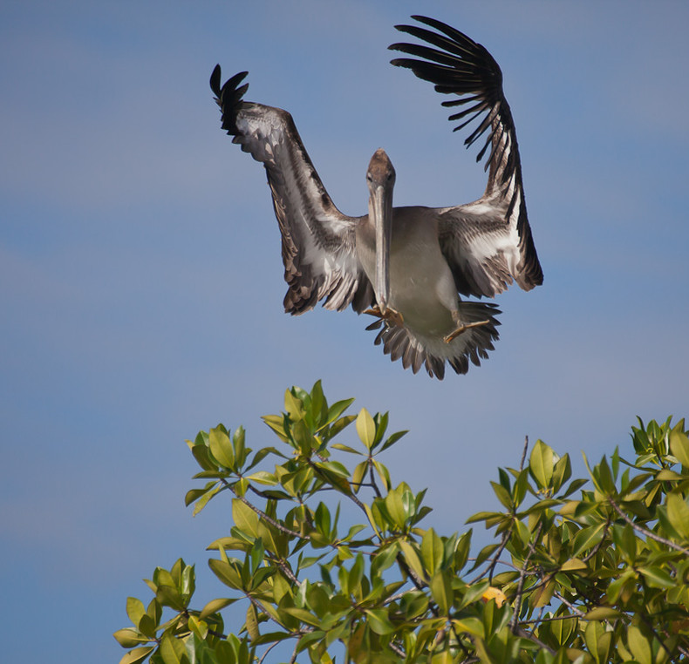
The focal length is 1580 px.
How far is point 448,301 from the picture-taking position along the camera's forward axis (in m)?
13.4

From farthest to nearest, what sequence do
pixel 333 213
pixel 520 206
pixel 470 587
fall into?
pixel 333 213
pixel 520 206
pixel 470 587

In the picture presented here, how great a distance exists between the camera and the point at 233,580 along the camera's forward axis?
22.6 feet

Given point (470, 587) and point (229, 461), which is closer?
point (470, 587)

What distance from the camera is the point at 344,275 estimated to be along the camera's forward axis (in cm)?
1481

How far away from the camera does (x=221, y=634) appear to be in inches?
301

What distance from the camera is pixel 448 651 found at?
566 centimetres

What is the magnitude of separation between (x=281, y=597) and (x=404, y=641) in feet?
2.69

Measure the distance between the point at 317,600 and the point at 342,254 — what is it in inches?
351

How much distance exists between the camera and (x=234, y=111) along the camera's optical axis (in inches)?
531

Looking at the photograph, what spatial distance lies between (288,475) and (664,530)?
1.71 meters

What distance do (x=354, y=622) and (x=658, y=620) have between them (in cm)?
136

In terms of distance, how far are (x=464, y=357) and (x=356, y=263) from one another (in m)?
1.34

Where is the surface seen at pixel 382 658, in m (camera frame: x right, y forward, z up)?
(0.14, 6.03, -1.25)

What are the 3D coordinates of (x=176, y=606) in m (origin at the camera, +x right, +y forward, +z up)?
(-0.80, 7.57, -1.32)

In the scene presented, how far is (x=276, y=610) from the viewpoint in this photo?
6879 millimetres

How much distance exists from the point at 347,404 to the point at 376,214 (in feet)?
18.2

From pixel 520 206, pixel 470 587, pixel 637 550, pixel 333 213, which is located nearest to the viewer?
pixel 470 587

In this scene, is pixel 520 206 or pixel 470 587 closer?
pixel 470 587

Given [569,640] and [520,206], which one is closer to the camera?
[569,640]

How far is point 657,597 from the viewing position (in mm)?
7102

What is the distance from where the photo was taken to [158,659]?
676cm

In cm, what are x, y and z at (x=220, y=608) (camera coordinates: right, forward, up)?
(-54, 693, -121)
